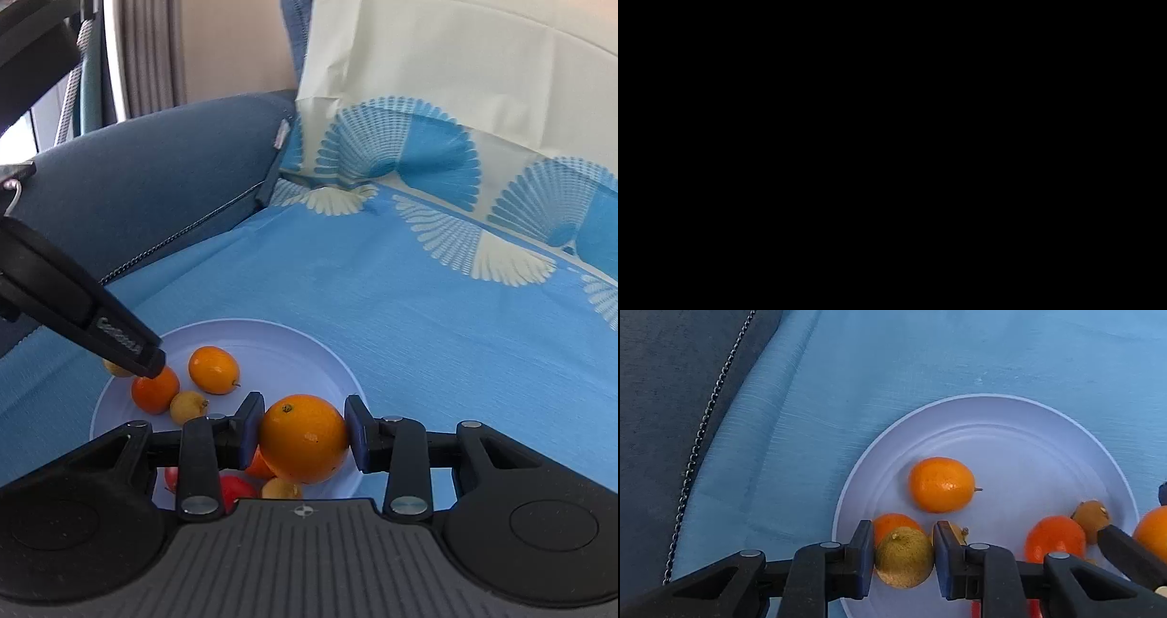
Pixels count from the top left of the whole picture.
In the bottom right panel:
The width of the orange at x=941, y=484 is 39 millimeters.
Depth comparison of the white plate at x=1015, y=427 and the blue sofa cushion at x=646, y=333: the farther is the white plate.
